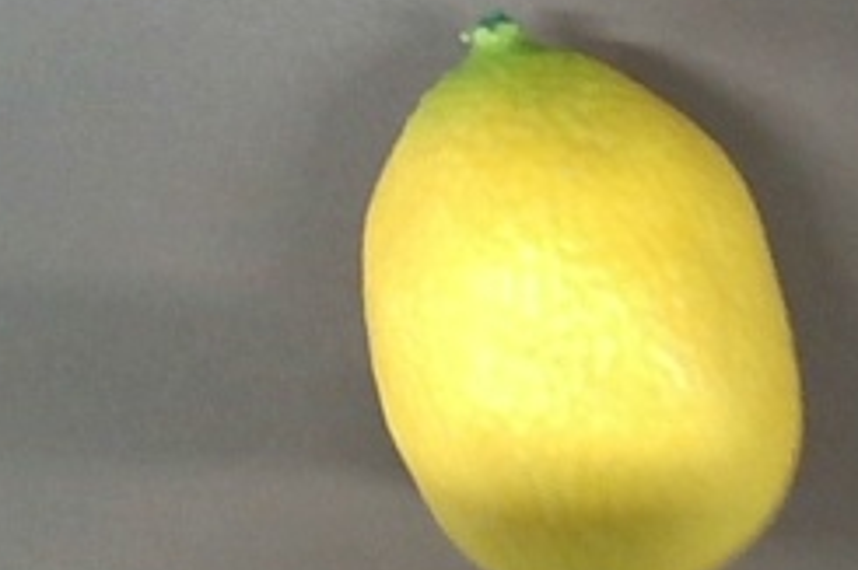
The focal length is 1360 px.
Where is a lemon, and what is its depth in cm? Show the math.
Location: (586, 333)
Edges: (374, 367), (775, 267)
Size in pixels = √((775 - 374)² + (367 - 267)²) = 413 px
True size ≈ 6.0 cm
Depth = focal length · true size / size in pixels = 1360 · 6.0 / 413 = 19.8 cm
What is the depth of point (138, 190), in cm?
23.9
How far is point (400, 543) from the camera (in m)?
0.256
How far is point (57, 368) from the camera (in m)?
0.248
